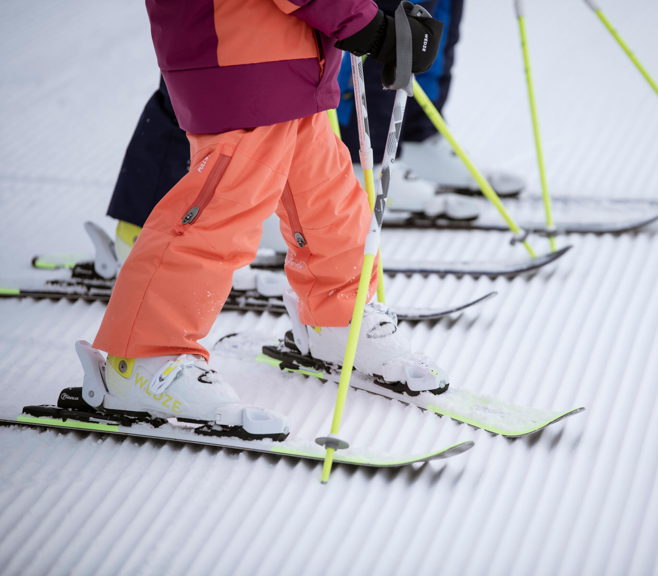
How long does the white ski boot at pixel column 171, row 394 measure from end to end?
[A] 27.5 cm
[B] 52.6 cm
-> A
Jaw opening for the white ski boot at pixel column 171, row 394?
[A] 4.4 cm
[B] 9.2 cm
-> B
depth from camera for the white ski boot at pixel column 171, row 394
[A] 73.0 cm
[B] 118.0 cm
[C] 190.8 cm
[D] 308.4 cm
-> B
